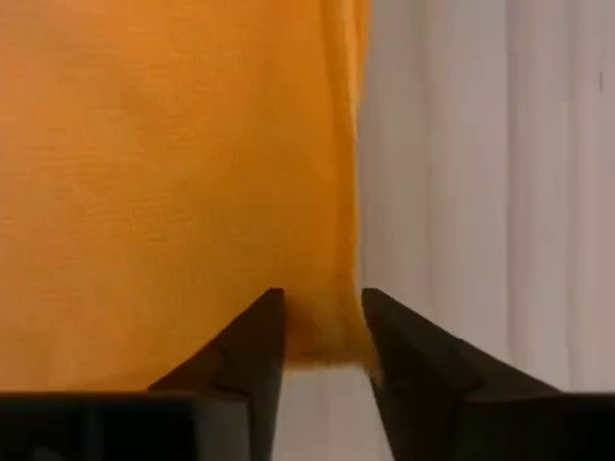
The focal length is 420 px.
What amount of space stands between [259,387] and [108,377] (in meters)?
0.07

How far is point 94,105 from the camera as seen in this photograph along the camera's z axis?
102mm

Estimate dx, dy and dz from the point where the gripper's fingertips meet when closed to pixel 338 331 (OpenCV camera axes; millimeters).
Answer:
(4, 12, 18)

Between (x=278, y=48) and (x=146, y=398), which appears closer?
(x=146, y=398)

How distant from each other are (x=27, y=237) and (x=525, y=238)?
15.5 centimetres

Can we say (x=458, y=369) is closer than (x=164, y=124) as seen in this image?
Yes

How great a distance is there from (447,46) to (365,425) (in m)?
0.12

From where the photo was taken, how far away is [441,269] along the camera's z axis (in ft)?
0.46

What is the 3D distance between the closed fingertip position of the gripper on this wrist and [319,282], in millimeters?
15

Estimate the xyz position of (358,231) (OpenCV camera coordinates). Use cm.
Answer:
(1.5, 0.0, 12.9)

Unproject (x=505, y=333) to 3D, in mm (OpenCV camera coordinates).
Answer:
(70, 37, 150)

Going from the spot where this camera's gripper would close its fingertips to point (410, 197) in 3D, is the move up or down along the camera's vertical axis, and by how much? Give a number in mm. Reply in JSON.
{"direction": "up", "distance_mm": 29}

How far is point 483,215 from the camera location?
0.14 m

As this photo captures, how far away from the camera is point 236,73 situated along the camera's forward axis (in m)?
0.11

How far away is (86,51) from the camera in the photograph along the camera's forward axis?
0.10 metres

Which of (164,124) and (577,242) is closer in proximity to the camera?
(164,124)

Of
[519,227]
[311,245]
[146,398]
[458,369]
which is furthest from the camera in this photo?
[519,227]

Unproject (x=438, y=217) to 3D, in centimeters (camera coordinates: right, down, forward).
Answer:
(4.3, -0.4, 13.8)

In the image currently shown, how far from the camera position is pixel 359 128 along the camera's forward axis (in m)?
0.13

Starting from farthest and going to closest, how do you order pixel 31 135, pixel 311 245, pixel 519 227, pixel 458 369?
pixel 519 227 > pixel 311 245 > pixel 31 135 > pixel 458 369

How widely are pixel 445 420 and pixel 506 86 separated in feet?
0.40

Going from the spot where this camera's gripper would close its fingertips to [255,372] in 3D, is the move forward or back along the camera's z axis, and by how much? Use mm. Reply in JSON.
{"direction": "back", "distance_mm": 46}

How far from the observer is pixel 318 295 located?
0.406 feet

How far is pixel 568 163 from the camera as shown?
15.4 centimetres

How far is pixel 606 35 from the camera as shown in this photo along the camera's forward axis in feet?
0.51

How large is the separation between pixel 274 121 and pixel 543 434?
0.10m

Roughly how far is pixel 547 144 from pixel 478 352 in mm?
109
